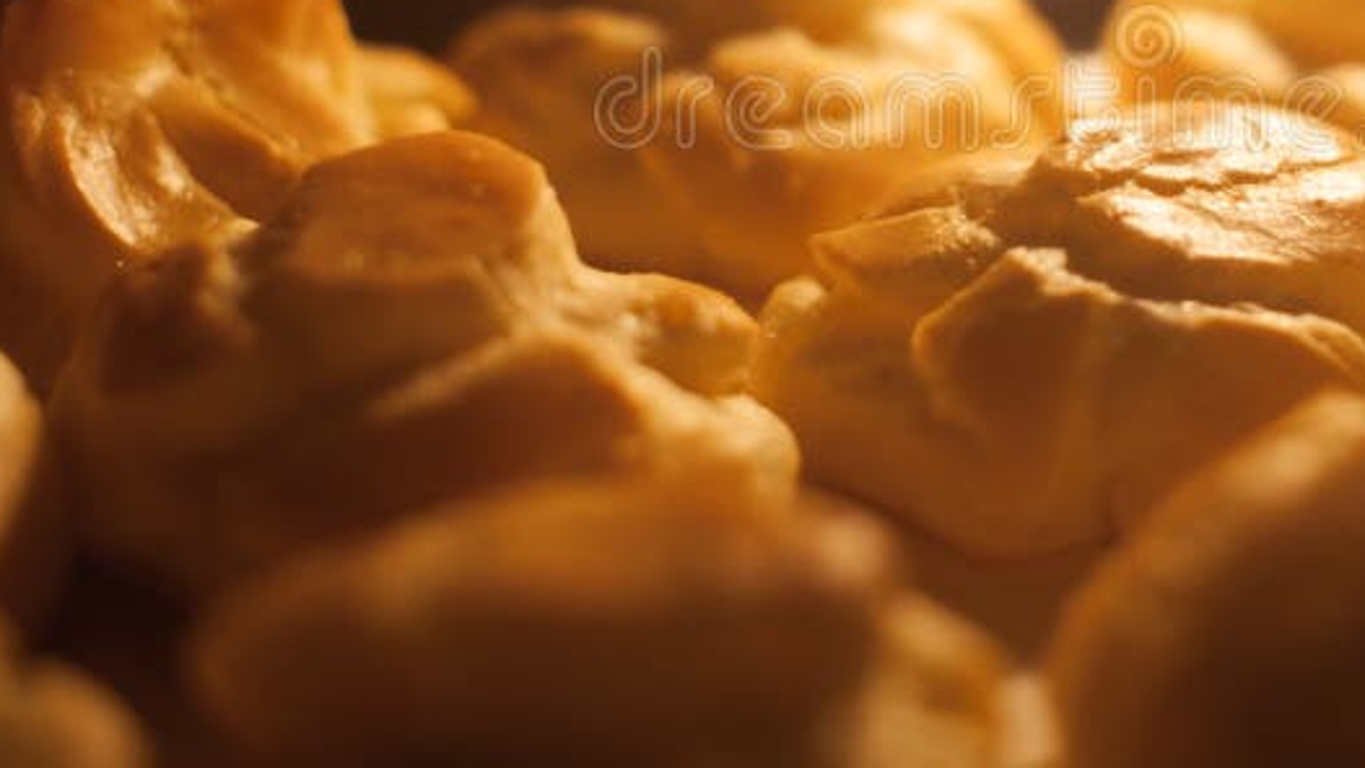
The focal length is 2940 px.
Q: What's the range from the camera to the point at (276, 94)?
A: Estimated at 0.333 meters.
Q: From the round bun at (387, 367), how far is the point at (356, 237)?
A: That's roughly 0.015 meters.
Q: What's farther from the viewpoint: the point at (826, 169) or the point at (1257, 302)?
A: It's the point at (826, 169).
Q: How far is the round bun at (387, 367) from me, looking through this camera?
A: I'd estimate 0.275 meters.
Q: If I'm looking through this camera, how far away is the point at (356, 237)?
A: It's 0.283 meters away.
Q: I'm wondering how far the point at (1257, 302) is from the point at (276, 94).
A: 0.116 meters or so.
